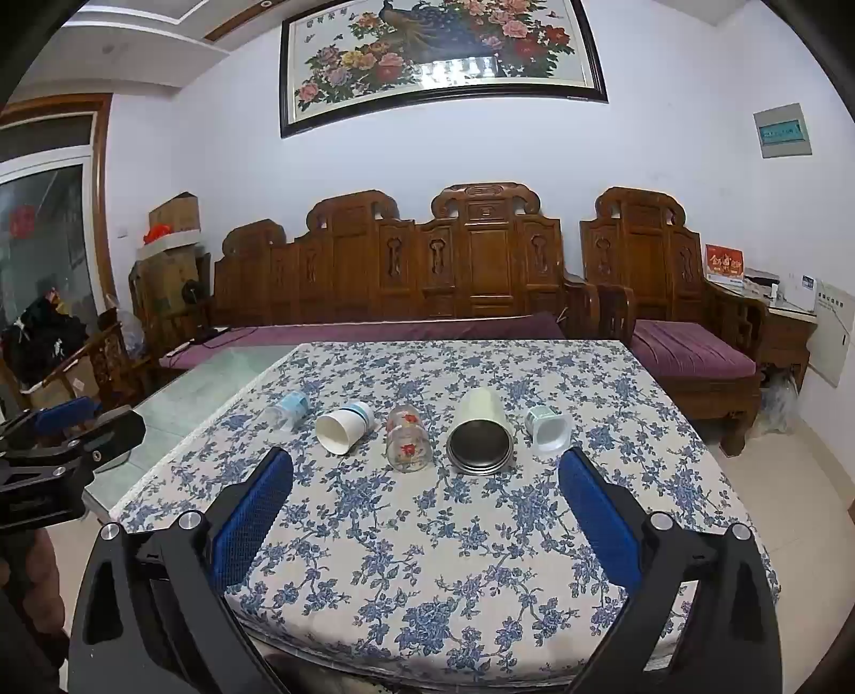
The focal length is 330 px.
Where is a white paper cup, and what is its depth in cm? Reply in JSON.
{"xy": [342, 427], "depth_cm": 48.3}
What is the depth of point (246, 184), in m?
1.657
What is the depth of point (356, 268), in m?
1.641
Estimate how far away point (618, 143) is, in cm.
116.8
